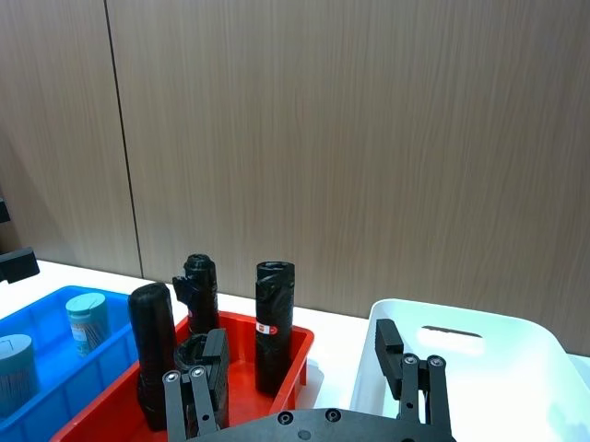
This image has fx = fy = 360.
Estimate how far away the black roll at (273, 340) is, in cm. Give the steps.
Actual size ~ 16.3 cm
Endpoints: (273, 394), (275, 262)
Size in the image = sqrt((275 - 273)**2 + (394 - 262)**2) = 132 px
Depth = focal length * actual size / size in the image = 360 * 16.3 / 132 = 44.5 cm
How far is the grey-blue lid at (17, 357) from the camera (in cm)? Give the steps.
Actual size ~ 4.3 cm
Endpoints: (17, 334), (17, 371)
Size in the image = 371 - 334 = 37 px
Depth = focal length * actual size / size in the image = 360 * 4.3 / 37 = 41.8 cm
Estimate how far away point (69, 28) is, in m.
0.613
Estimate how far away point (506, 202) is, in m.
0.499
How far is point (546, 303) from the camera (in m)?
0.523
